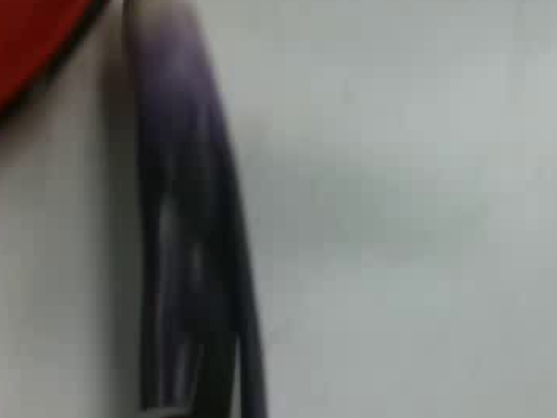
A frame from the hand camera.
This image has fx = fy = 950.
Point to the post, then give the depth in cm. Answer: can't see any post
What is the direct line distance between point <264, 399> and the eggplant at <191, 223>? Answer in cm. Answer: approximately 5.9 centimeters
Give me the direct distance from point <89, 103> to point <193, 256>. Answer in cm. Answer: approximately 7.0 centimeters
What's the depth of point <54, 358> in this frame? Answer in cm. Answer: approximately 28.7 centimeters
